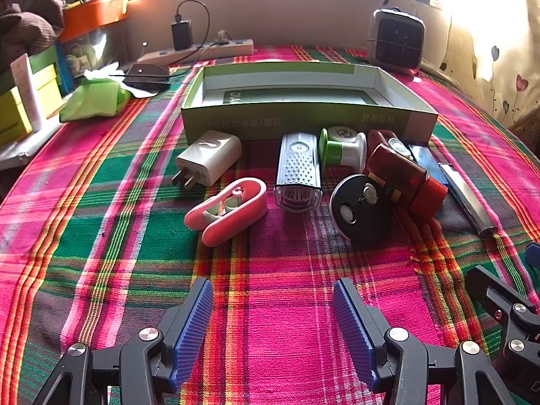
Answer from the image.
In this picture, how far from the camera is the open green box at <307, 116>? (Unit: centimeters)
I'd estimate 20 cm.
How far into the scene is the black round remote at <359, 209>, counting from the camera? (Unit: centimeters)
I'd say 14 cm.
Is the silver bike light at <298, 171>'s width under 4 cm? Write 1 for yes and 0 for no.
1
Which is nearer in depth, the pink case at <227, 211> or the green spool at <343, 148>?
Looks like the pink case.
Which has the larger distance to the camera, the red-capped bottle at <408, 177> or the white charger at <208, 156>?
The white charger is deeper.
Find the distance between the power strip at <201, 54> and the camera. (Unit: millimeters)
Roughly 412 mm from the viewpoint.
